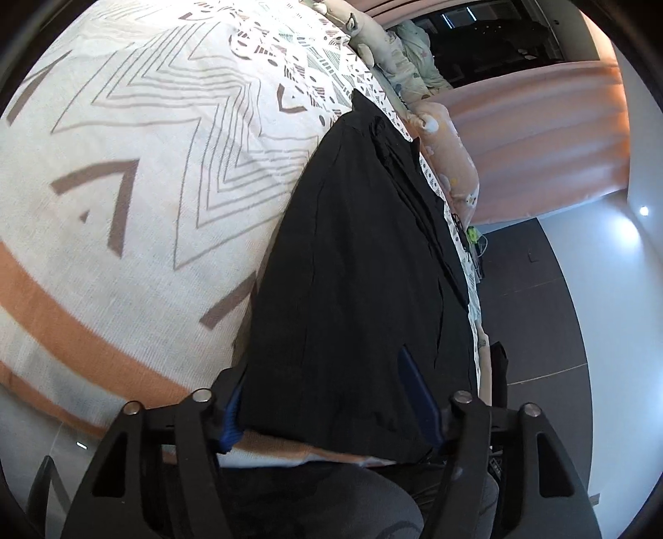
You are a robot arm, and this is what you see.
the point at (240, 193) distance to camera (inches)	5
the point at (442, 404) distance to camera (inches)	3
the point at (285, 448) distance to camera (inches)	4
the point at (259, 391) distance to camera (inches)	3
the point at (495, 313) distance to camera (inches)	62
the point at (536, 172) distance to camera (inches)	49
